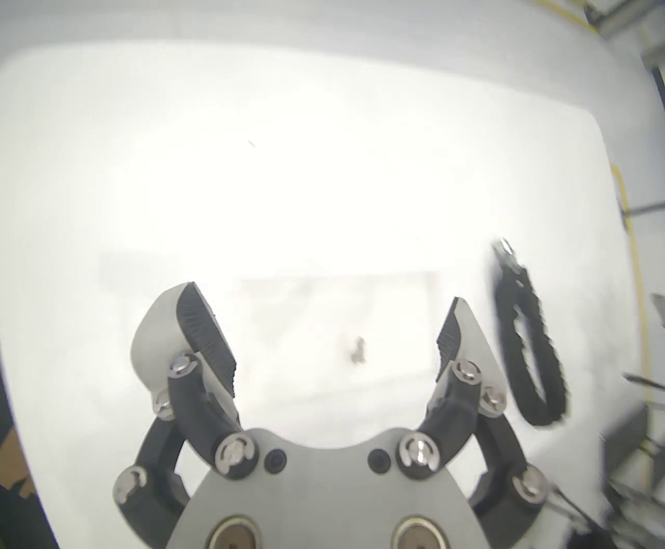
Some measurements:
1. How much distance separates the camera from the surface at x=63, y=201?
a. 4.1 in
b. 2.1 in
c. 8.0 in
c
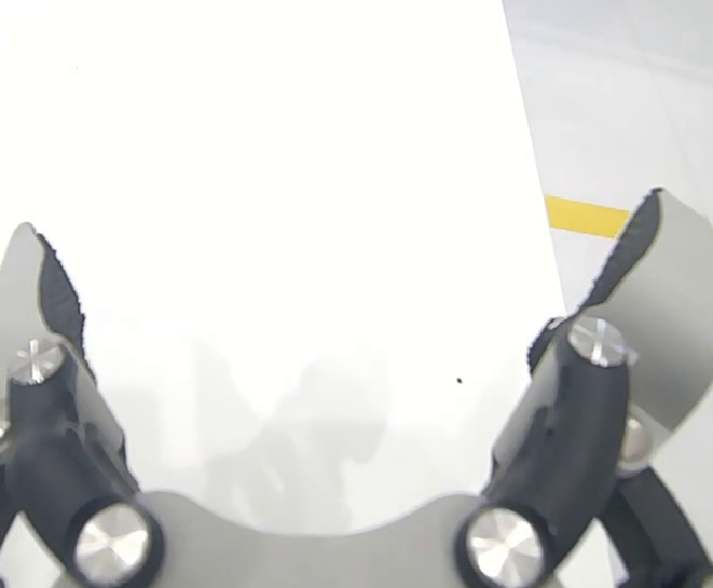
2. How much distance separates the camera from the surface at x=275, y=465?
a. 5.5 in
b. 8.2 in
b
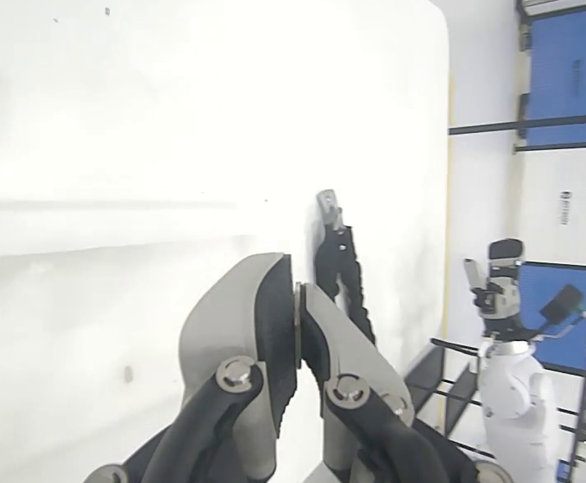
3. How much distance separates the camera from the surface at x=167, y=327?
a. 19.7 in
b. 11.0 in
b
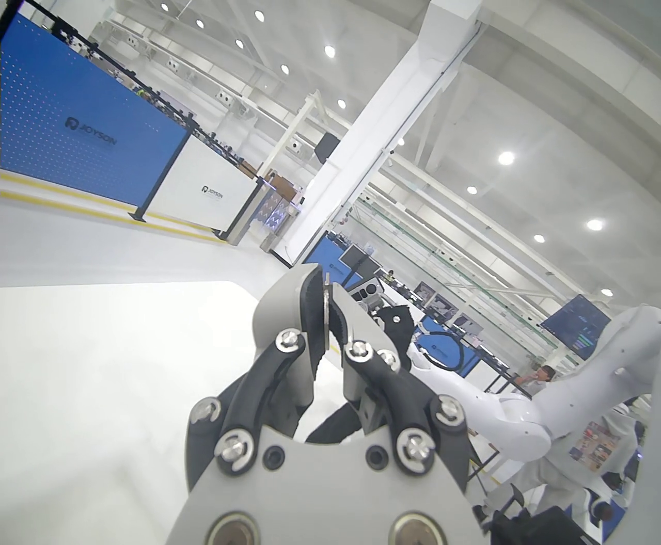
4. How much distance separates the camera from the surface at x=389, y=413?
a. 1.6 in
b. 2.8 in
b
